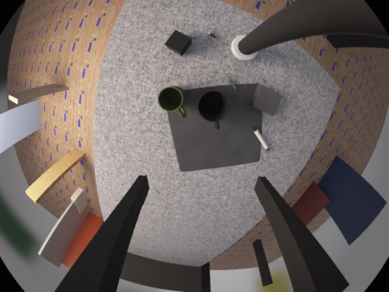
The box at pixel column 265, row 99 lies at roughly 0.405 metres from the camera.
The picture puts the spot at column 83, row 36 at a depth of 0.794 metres.
A string stretched from the plug at pixel column 231, row 82 to the marker at pixel column 260, row 139 would measure 0.232 metres.
In this image, the depth of the marker at pixel column 260, row 139 is roughly 0.483 metres.
The Euclidean distance from the mug at pixel column 212, row 106 to the spot at column 64, row 131 measures 1.951 metres.
The camera sees the spot at column 64, row 131 at a depth of 1.251 metres.
Judging by eye, the mug at pixel column 212, row 106 is 0.447 metres from the camera.
